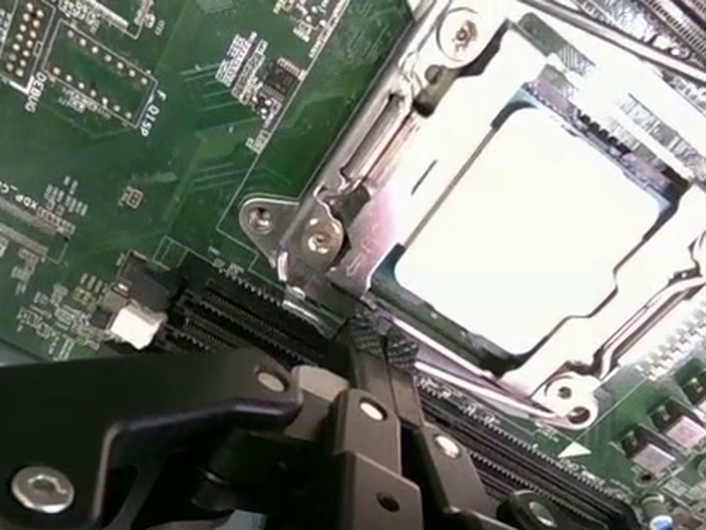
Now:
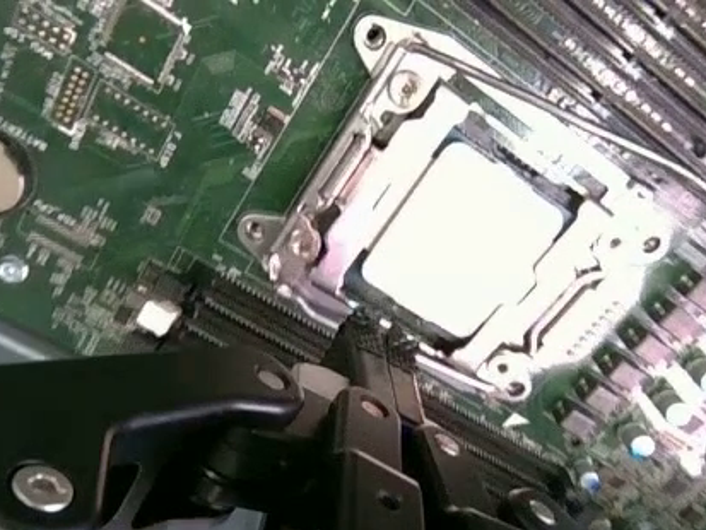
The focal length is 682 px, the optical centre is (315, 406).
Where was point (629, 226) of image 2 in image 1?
out of view
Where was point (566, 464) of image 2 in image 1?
[633, 501]
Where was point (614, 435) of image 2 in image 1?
[694, 469]
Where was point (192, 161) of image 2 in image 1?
[180, 129]
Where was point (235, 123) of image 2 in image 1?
[235, 80]
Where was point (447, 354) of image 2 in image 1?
[497, 375]
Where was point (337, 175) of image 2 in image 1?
[367, 148]
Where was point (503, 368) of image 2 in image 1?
[566, 392]
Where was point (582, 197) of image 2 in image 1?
[685, 182]
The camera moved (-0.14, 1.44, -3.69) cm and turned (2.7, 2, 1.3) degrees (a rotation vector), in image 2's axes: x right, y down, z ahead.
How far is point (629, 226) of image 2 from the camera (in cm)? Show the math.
Match in image 1: out of view, so can't triangulate
Estimated depth: about 17.9 cm
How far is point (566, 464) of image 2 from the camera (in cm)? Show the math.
Match in image 1: (633, 501)
Lens distortion: small
With the camera's turn undone = (633, 501) rotated by (-2.7, -2, -1.3) degrees = (609, 525)
Parallax in y = 525 - 464 = 61 px
Pixels from centre = 525 - 406 = 119 px
Depth = (focal length * move down - pixels from centre * move ahead) / parallax = (682 * 1.44 - 119 * (-3.69)) / 61 = (982.08 - (-439.11)) / 61 = 1421.19 / 61 = 23.3 cm
